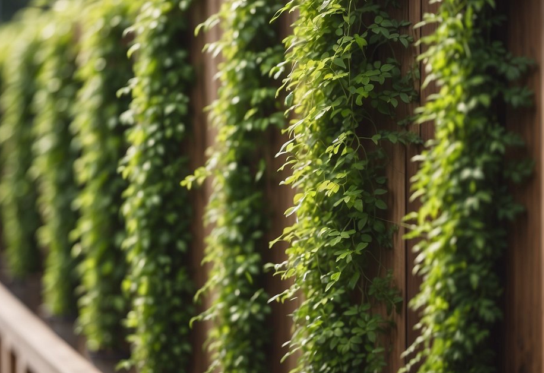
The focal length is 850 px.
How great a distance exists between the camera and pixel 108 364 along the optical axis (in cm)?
466

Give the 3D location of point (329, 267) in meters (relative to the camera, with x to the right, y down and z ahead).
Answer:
(0.19, 0.26, 2.78)

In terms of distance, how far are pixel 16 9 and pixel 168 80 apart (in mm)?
27138

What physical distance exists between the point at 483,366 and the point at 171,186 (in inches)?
69.0

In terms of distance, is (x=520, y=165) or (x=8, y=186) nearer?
(x=520, y=165)

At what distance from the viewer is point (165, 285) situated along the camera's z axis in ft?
12.4

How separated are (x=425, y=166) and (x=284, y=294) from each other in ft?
2.17

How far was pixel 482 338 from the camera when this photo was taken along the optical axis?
241 centimetres

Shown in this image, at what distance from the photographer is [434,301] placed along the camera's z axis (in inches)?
96.9

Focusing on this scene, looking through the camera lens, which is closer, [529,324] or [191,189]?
[529,324]

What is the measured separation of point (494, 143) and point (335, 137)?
22.1 inches

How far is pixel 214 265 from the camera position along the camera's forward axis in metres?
3.55

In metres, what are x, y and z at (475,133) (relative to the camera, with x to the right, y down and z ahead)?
(0.57, -0.15, 2.41)

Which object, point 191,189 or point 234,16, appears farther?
point 191,189

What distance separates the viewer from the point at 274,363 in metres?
3.36

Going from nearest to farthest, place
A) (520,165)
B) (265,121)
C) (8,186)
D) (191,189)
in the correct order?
(520,165) < (265,121) < (191,189) < (8,186)

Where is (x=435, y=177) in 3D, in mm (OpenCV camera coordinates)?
(464, -26, 2428)

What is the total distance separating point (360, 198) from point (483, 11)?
67cm

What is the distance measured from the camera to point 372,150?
9.13 ft

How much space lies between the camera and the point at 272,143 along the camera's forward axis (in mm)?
3276

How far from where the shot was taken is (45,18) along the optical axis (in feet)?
19.1

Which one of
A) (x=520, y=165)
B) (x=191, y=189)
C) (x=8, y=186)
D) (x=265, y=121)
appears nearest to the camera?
(x=520, y=165)

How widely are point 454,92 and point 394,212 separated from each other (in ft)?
1.57
